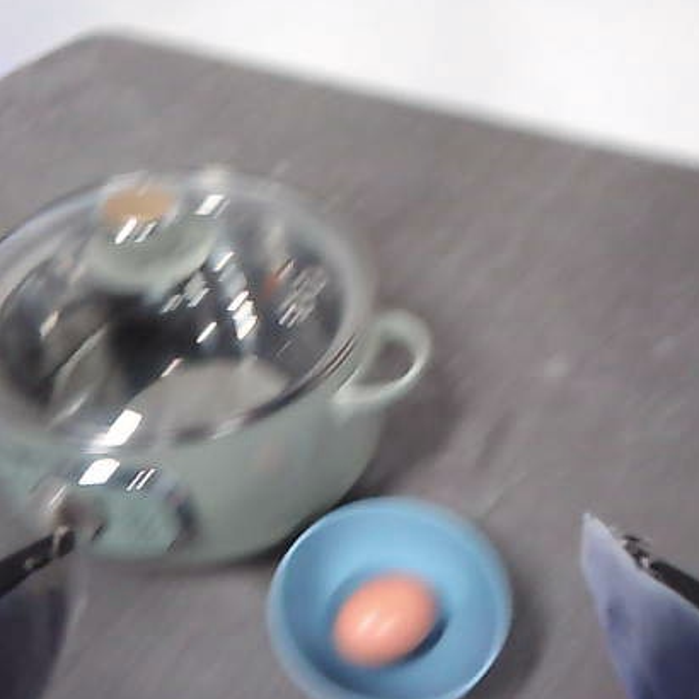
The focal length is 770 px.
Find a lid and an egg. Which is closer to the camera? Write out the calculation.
Lid: pixel (167, 309), depth ≈ 53.3 cm
Egg: pixel (384, 621), depth ≈ 40.3 cm
Depths: 40.3 < 53.3
Answer: egg
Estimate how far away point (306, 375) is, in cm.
39.0
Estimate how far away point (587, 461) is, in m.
0.513
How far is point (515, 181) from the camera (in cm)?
73.2
